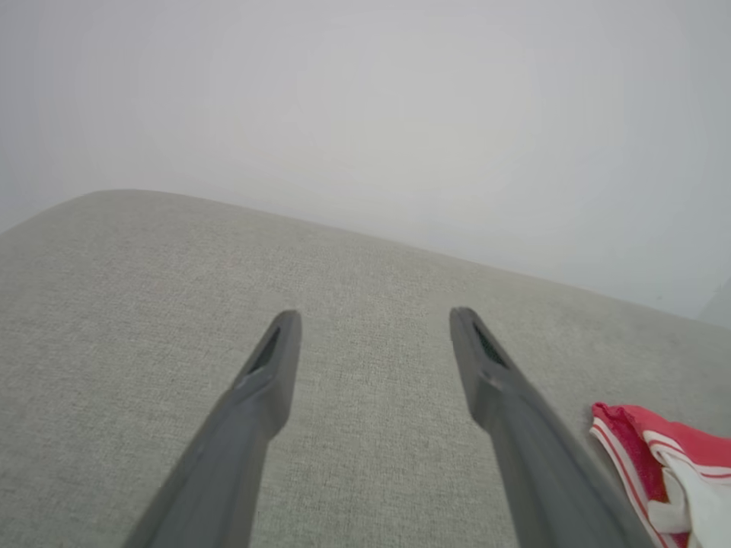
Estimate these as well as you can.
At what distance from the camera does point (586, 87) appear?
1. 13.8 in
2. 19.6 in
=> 2. 19.6 in
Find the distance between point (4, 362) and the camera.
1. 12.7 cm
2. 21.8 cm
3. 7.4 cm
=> 2. 21.8 cm
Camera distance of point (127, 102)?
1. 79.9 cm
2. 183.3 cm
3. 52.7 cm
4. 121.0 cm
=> 3. 52.7 cm
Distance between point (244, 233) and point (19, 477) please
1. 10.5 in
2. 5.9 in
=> 1. 10.5 in
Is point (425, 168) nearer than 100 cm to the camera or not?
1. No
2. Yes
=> 2. Yes
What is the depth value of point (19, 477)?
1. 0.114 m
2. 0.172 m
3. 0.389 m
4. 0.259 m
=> 2. 0.172 m
